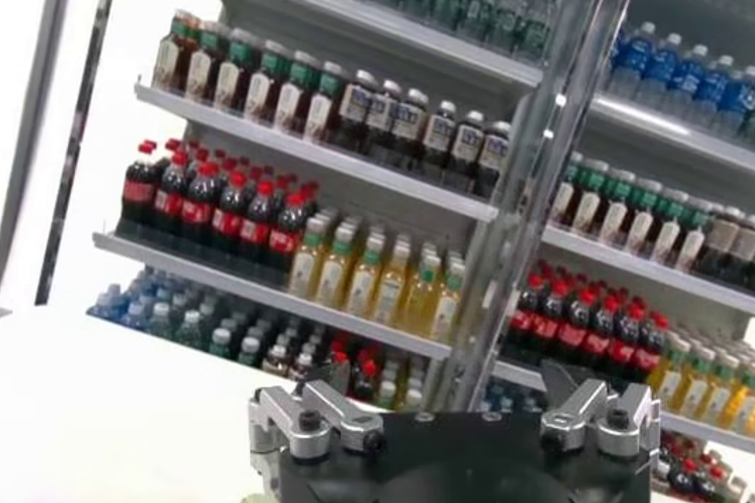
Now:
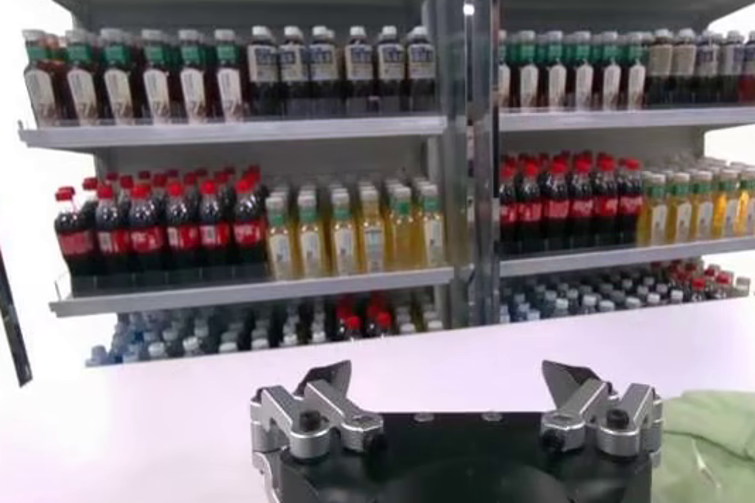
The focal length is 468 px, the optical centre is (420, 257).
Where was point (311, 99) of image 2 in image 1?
[384, 148]
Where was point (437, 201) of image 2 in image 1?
[461, 281]
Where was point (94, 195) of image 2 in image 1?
[170, 156]
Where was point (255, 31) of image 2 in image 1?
[359, 74]
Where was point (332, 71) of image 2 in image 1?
[412, 131]
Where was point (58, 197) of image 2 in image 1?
[141, 147]
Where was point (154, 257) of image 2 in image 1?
[195, 229]
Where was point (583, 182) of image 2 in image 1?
[605, 319]
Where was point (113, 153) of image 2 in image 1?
[203, 128]
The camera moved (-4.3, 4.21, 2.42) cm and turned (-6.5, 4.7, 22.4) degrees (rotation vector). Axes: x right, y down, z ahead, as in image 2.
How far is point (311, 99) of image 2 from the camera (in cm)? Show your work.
Match in image 1: (384, 148)
Lens distortion: small
Corrected for the turn = (384, 148) rotated by (6.5, -4.7, -22.4) degrees = (293, 121)
Parallax in y = 121 - 99 = 22 px
Pixels from centre = 121 - 257 = -136 px
Depth = (focal length * move down - pixels from centre * move ahead) / parallax = (468 * 4.21 - (-136) * 2.42) / 22 = (1970.28 - (-329.12)) / 22 = 2299.4 / 22 = 104.5 cm
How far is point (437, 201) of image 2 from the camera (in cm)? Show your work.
Match in image 1: (461, 281)
Lens distortion: small
Corrected for the turn = (461, 281) rotated by (6.5, -4.7, -22.4) degrees = (419, 219)
Parallax in x = 419 - 437 = -18 px
Pixels from centre = 419 - 420 = -1 px
Depth = (focal length * move right - pixels from centre * move ahead) / parallax = (468 * (-4.3) - (-1) * 2.42) / (-18) = (-2012.4 - (-2.42)) / (-18) = -2009.98 / (-18) = 111.7 cm
